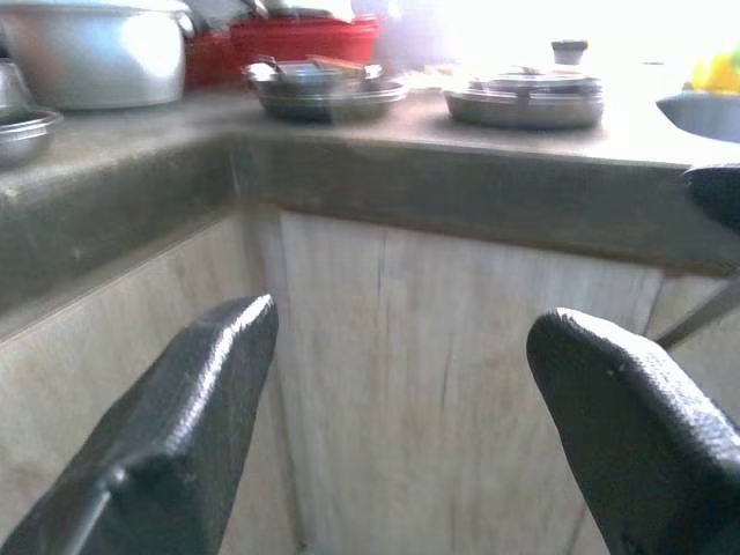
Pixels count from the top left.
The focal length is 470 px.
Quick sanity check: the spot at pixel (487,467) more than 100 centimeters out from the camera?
no
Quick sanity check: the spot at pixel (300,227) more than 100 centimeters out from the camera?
no
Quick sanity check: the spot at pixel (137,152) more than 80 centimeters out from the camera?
no
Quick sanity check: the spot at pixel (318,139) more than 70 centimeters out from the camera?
no
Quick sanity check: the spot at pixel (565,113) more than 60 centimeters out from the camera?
no
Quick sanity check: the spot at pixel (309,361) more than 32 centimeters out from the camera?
yes
